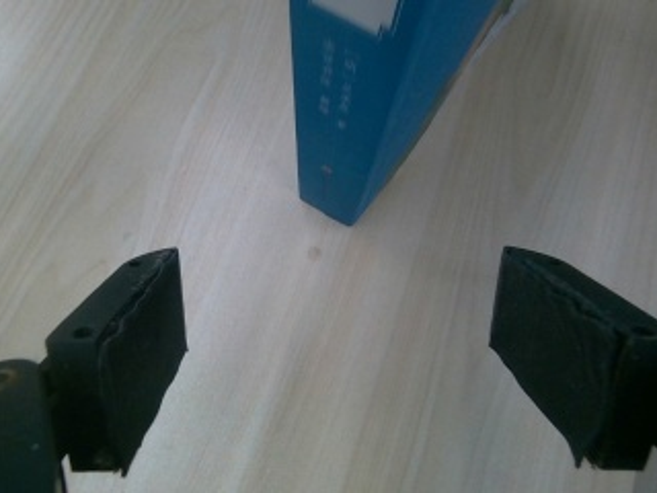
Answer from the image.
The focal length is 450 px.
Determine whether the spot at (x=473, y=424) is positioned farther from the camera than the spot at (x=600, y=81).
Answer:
No
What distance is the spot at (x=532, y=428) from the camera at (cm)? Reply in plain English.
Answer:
The camera is 18.7 cm from the spot at (x=532, y=428).
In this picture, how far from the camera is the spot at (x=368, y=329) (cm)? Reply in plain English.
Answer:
19.2 cm or so.
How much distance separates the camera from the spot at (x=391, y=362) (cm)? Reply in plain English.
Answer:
19.0 cm.
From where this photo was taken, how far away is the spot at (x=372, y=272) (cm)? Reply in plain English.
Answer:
I'd estimate 19.8 cm.
